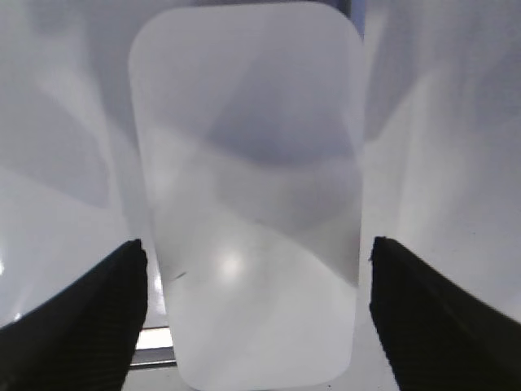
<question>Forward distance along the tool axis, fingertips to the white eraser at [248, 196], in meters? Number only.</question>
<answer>0.008</answer>
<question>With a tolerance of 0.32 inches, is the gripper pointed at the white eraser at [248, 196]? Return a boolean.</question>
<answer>False</answer>
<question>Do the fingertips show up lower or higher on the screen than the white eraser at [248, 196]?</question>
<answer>Lower</answer>
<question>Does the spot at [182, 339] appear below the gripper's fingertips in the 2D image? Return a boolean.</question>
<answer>True</answer>
